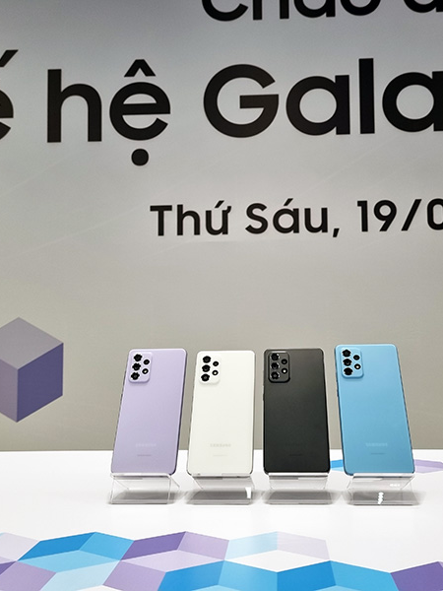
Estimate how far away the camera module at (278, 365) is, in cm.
74.0
